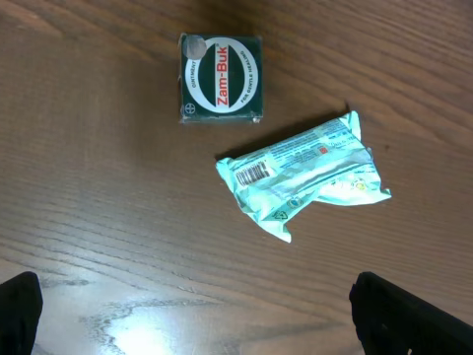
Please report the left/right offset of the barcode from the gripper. 0.046 metres right
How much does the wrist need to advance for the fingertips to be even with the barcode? ~0.150 metres
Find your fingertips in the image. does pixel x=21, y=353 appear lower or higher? lower
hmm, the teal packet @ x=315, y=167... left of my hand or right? right
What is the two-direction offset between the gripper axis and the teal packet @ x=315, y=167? 0.091 metres right and 0.026 metres down
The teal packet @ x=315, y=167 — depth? ~0.240 metres
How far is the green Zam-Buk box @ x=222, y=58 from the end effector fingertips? ~0.189 metres
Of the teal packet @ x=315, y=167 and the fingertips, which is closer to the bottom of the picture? the fingertips
